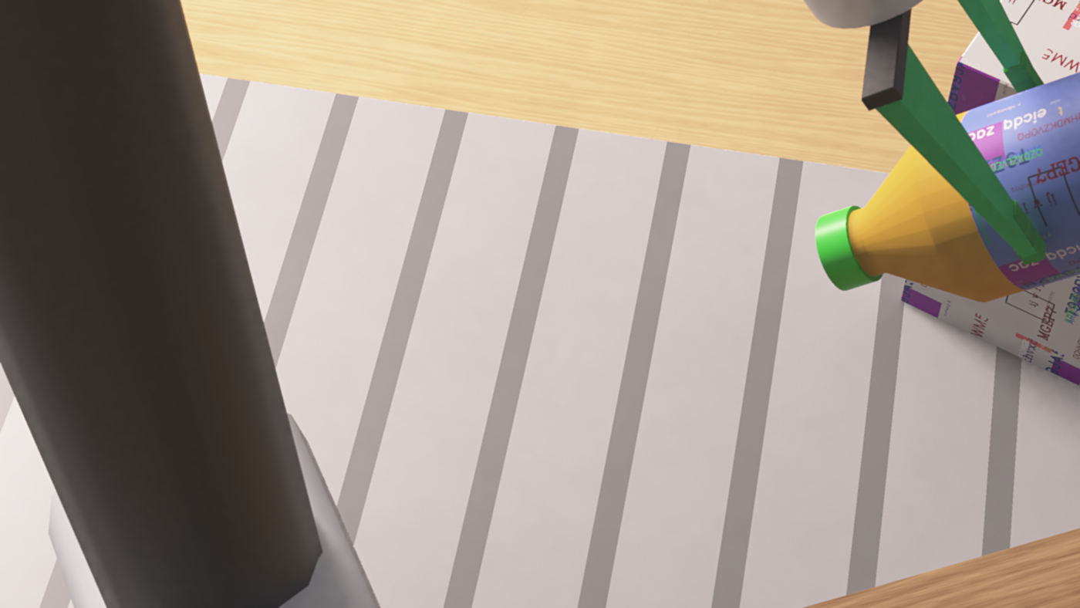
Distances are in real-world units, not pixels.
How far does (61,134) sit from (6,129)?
0.042 ft

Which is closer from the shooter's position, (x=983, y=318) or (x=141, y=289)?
(x=141, y=289)

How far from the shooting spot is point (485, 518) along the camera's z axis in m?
0.99

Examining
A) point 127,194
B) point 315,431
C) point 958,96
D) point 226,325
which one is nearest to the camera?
point 127,194

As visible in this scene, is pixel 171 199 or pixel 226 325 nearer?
pixel 171 199

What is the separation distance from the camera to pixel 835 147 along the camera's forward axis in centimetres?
194.4

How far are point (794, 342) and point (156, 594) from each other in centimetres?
40.8

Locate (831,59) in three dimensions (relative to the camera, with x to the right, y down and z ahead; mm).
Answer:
(257, -215, 2006)

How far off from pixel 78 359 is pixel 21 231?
0.191 feet

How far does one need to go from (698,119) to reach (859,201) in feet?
2.84

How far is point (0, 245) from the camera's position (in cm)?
58.1

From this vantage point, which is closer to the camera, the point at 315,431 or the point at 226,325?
the point at 226,325

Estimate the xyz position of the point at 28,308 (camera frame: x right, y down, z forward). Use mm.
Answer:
(-136, 1, 603)

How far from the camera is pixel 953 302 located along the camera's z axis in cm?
104.4

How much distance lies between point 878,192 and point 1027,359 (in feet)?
0.77

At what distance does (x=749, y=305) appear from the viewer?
3.485 feet

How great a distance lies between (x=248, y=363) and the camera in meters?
0.66

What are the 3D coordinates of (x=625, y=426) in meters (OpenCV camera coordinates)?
(0.038, 0.055, 1.020)

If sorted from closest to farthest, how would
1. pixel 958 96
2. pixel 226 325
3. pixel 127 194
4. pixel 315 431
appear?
pixel 127 194 < pixel 226 325 < pixel 958 96 < pixel 315 431

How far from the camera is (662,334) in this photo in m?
1.05

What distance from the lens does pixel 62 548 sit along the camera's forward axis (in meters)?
0.81

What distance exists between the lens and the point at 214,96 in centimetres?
113.5

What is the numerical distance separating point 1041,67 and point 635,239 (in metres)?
0.23
